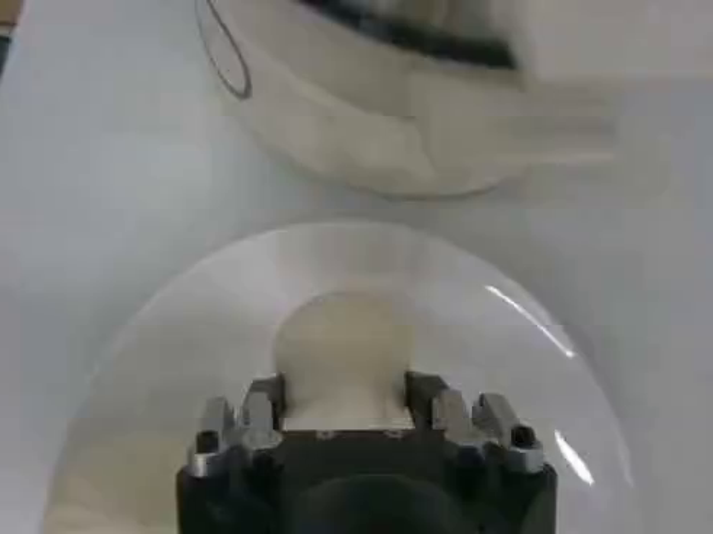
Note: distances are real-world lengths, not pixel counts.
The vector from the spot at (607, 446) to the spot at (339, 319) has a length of 185 mm.
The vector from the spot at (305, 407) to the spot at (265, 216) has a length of 146 mm.
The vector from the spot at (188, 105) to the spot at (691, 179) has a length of 358 mm.
